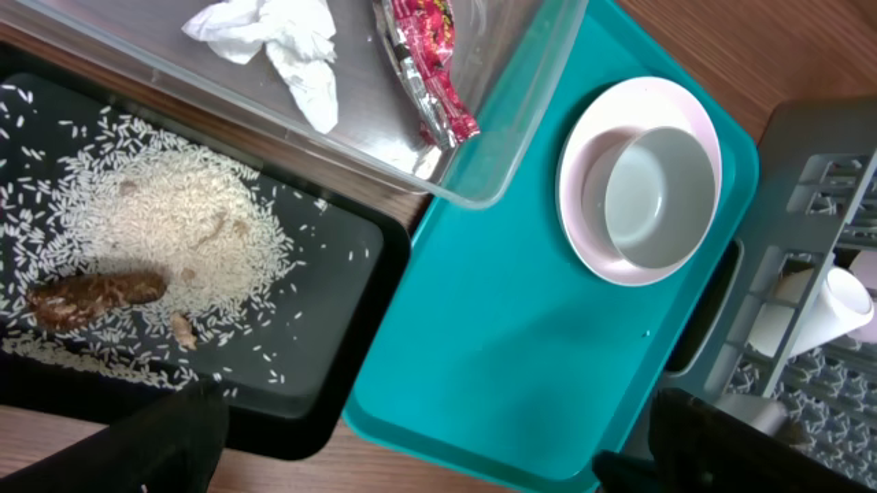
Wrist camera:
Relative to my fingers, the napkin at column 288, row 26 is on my left.
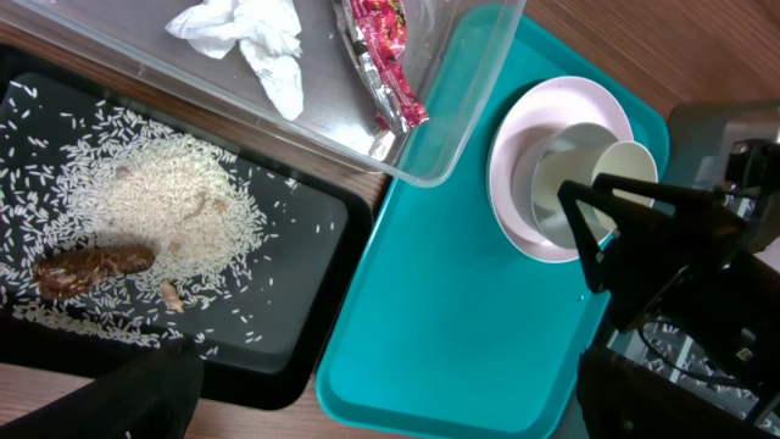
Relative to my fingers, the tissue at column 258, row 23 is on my left.
